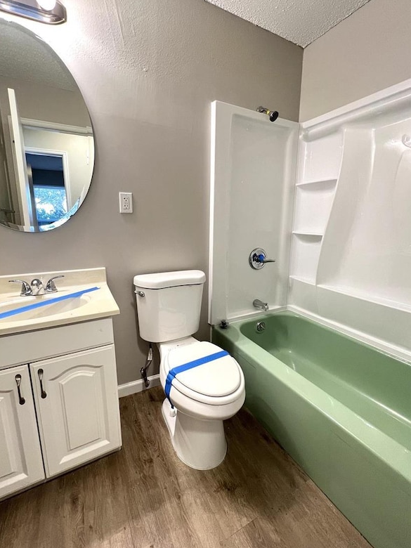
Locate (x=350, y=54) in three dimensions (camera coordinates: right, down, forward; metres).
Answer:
(0.89, -1.36, 1.50)

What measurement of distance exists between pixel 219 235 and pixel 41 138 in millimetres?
1105

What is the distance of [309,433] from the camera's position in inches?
45.5

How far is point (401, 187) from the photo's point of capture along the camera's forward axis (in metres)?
1.40

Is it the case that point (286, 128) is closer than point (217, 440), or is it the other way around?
point (217, 440)

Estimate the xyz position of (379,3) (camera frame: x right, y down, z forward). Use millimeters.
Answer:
(961, -1500, 1336)

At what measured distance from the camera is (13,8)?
1.01 m

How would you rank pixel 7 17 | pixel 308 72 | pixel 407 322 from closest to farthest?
pixel 7 17 → pixel 407 322 → pixel 308 72

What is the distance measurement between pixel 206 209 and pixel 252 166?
1.59 feet

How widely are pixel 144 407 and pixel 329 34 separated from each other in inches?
106

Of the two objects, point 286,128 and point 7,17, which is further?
point 286,128

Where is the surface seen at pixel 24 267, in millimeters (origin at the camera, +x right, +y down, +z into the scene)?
(-913, -37, 1244)

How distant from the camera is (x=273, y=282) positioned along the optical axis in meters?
2.08

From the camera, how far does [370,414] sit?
1.46 meters

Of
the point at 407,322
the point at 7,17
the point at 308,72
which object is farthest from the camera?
the point at 308,72

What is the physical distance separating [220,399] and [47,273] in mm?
1053

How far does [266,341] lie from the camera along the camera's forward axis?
200 centimetres

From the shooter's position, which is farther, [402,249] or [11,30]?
[402,249]

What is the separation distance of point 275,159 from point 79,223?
1.44m

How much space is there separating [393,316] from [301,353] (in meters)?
0.70

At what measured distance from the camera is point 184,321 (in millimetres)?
1528

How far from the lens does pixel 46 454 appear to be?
1076 millimetres

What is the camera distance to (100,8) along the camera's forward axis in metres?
1.16
